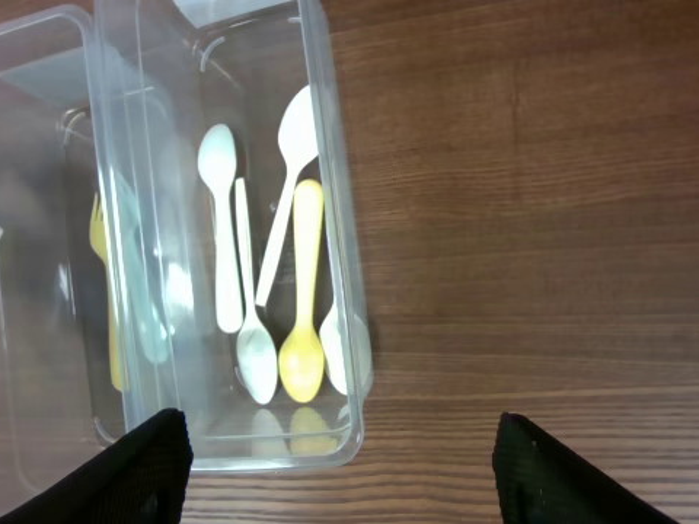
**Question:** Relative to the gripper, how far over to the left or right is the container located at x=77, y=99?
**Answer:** 21.9 cm left.

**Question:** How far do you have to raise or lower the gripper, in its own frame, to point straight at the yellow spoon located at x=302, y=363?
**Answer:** It's 13.5 cm down.

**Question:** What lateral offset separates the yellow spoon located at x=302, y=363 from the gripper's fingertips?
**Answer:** 2.9 cm left, approximately.

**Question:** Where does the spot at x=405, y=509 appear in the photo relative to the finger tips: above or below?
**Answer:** In the photo, the spot at x=405, y=509 is below the finger tips.

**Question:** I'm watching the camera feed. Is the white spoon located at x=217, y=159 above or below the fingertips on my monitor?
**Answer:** In the 2D image, the white spoon located at x=217, y=159 is above the fingertips.

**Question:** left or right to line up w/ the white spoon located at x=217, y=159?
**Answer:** My answer: left.

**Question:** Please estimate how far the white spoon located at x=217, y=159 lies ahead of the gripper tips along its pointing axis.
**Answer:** About 29.0 cm, forward only.

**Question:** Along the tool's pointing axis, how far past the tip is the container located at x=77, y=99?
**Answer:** 33.3 cm ahead.

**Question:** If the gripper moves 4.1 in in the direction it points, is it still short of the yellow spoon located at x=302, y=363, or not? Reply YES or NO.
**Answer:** YES

